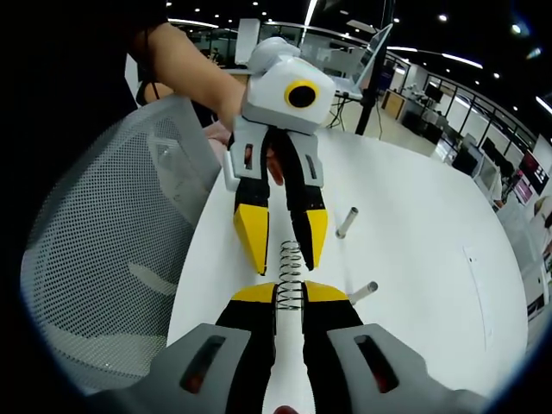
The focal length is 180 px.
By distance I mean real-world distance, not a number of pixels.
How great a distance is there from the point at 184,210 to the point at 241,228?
18.0 cm

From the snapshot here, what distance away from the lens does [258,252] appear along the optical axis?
11.8 cm

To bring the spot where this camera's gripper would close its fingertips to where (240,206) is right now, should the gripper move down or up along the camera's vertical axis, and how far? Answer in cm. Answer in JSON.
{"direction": "up", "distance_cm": 6.0}

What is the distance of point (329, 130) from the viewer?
22.21 inches

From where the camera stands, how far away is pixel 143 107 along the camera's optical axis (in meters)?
0.17

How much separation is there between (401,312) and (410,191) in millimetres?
328

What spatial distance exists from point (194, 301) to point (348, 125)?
2931mm

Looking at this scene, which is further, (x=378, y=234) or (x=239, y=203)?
(x=378, y=234)

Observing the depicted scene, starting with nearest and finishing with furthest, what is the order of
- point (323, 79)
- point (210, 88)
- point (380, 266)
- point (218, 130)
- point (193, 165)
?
1. point (323, 79)
2. point (210, 88)
3. point (380, 266)
4. point (193, 165)
5. point (218, 130)

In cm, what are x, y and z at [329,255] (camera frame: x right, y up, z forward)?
(6.5, -7.3, 24.5)

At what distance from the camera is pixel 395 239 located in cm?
27.9

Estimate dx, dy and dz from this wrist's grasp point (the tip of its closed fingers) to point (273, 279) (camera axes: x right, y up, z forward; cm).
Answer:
(-1.6, -3.1, 8.8)

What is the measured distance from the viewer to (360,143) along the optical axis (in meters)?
0.54

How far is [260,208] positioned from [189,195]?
19.5 centimetres

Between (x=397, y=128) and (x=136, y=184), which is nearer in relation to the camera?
(x=136, y=184)

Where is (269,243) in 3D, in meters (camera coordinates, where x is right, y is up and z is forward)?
(-0.019, -0.055, 0.248)

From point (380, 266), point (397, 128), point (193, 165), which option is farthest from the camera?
point (397, 128)

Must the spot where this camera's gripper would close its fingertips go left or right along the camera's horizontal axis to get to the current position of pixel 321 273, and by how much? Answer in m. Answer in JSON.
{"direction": "right", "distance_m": 0.046}

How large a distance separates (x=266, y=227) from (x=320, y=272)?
139 mm

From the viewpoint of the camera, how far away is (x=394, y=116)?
12.544 feet

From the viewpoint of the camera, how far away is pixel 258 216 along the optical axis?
0.414ft

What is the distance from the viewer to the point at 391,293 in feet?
0.68

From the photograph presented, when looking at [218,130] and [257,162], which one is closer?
[257,162]

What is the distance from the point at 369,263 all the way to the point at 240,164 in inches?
8.97

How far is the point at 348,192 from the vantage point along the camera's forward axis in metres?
0.35

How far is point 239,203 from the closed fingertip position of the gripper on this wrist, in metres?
0.07

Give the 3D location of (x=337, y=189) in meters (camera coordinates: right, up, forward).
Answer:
(0.108, 0.029, 0.352)
